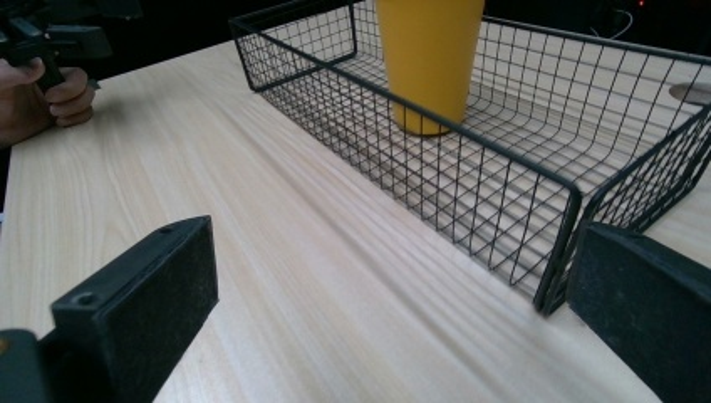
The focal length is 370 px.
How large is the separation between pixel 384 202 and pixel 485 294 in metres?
0.09

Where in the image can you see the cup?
[431, 57]

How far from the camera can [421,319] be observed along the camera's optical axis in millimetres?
180

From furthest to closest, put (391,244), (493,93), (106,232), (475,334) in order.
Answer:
(493,93)
(106,232)
(391,244)
(475,334)

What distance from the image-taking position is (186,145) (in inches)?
13.40

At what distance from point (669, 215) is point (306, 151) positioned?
0.25 metres

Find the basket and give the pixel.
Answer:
(470, 177)

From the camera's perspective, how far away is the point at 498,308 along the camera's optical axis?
18.0 centimetres

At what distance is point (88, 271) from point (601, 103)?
0.41 metres

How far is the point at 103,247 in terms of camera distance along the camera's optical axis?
0.810ft

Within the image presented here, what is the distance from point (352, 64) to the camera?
440 millimetres

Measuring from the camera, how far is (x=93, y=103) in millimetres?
451

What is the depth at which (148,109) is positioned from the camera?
41.3cm

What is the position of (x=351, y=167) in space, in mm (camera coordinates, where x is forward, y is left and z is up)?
(284, 3, 26)

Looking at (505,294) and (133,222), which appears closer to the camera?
(505,294)

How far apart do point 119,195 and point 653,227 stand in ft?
1.21

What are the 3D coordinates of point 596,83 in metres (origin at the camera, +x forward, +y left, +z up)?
(0.342, -0.228, 0.111)

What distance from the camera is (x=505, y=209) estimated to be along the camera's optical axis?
0.750 feet

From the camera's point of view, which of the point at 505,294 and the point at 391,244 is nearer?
the point at 505,294
